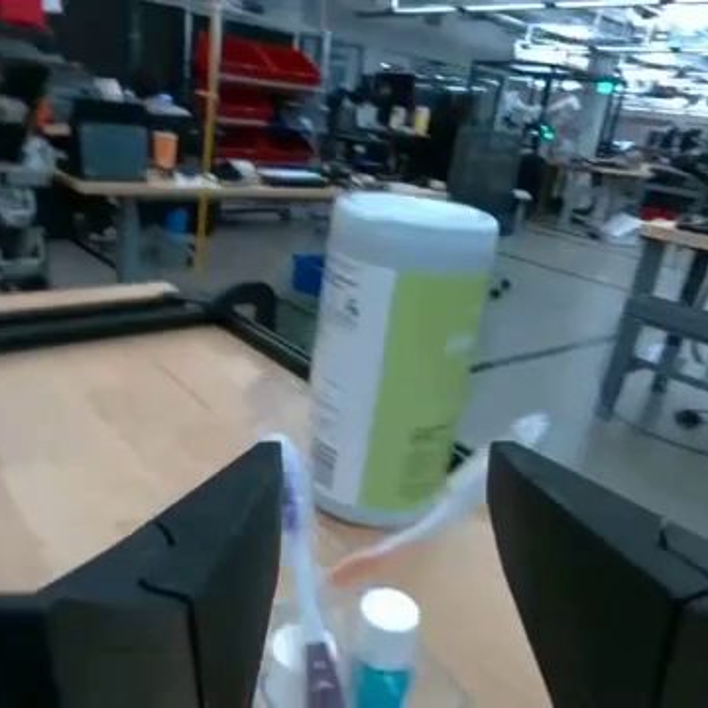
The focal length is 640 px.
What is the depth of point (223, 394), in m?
0.608
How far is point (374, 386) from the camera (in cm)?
40.1
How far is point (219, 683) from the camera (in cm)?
6.8
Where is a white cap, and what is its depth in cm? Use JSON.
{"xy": [388, 626], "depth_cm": 23.2}
